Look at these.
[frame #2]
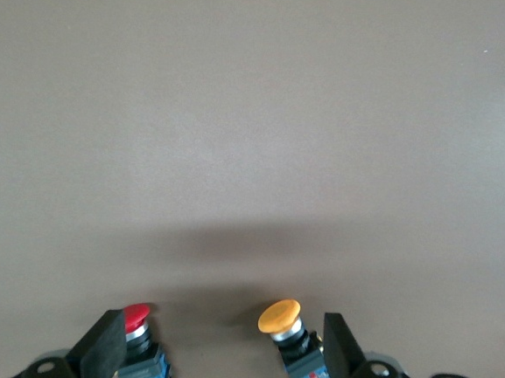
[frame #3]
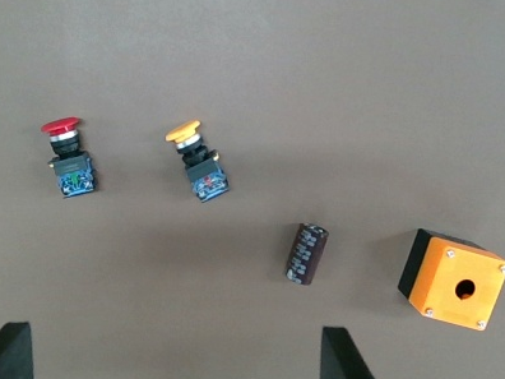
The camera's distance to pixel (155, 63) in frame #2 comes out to twelve inches.
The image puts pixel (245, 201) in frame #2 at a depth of twelve inches.
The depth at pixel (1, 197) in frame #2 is eleven inches.
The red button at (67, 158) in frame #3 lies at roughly nineteen inches from the camera.
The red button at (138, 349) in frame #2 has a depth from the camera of ten inches.
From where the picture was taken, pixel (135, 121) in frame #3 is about twenty inches away.
